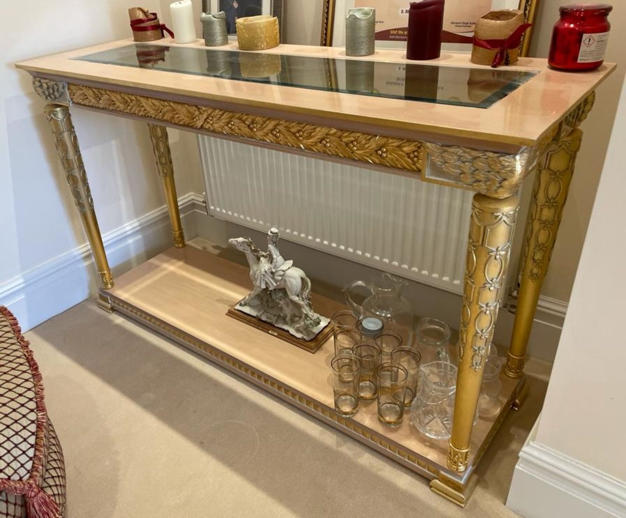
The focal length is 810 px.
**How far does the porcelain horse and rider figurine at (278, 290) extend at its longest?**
28 cm

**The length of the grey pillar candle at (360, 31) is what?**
10 cm

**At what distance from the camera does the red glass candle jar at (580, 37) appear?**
138 cm

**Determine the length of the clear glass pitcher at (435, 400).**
16 cm

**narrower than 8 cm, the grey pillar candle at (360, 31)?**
yes

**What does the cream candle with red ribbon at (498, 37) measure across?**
10 cm

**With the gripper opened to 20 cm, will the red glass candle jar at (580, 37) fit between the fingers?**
yes

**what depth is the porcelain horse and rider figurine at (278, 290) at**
188 cm

